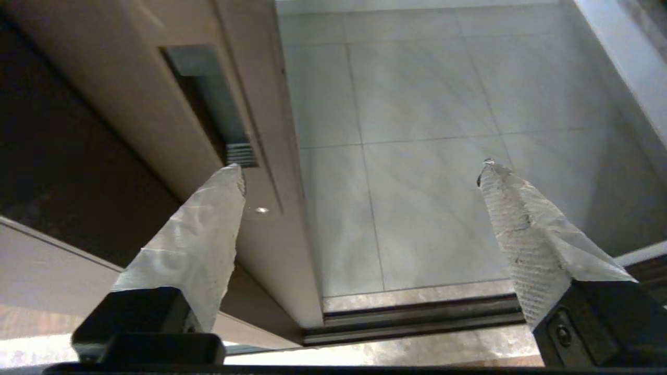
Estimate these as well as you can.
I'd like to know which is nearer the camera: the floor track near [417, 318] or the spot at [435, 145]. the floor track near [417, 318]
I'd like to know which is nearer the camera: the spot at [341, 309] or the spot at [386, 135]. the spot at [341, 309]
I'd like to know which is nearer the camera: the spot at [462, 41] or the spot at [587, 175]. the spot at [587, 175]
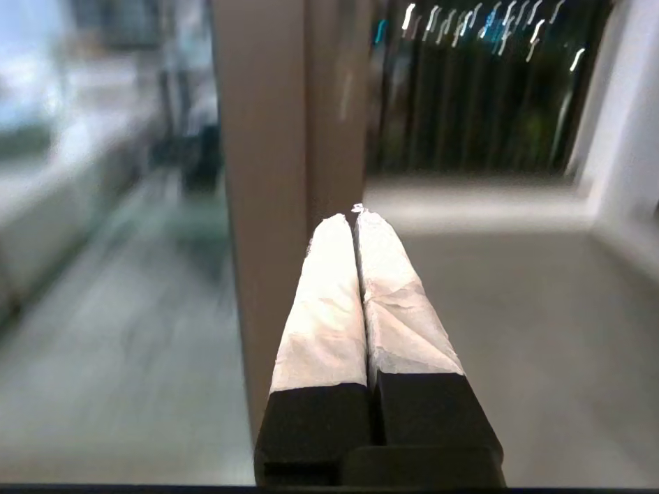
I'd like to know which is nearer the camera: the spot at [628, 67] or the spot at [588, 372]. the spot at [588, 372]
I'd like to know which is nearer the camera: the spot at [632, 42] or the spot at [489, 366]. the spot at [489, 366]
